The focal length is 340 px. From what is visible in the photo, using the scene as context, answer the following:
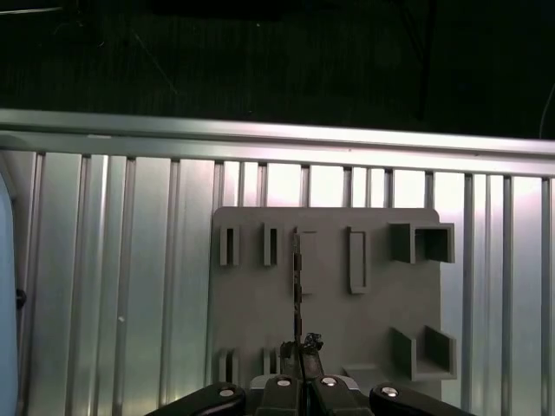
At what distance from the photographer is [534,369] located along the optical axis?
1.057ft

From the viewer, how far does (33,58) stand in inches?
41.94

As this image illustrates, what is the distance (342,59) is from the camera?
1.14 meters

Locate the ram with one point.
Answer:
[297,277]

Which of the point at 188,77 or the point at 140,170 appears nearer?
the point at 140,170

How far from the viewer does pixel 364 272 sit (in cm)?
30.0

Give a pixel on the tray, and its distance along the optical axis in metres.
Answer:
(374,329), 0.309 metres

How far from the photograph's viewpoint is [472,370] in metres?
0.32

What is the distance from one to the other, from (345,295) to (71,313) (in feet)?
0.80

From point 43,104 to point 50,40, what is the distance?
0.21m

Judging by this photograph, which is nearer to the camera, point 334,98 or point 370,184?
point 370,184

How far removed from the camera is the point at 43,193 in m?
0.30

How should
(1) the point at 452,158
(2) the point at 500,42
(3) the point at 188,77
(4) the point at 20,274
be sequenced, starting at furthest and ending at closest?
1. (2) the point at 500,42
2. (3) the point at 188,77
3. (1) the point at 452,158
4. (4) the point at 20,274

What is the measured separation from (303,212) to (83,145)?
205 mm

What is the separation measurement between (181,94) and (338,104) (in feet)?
1.67

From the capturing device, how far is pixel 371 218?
31.2 centimetres

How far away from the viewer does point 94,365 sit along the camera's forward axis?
298 millimetres

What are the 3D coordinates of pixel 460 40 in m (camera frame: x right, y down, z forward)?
(0.636, -0.595, 1.177)

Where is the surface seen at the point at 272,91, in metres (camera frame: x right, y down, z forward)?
(-0.016, -0.391, 1.112)
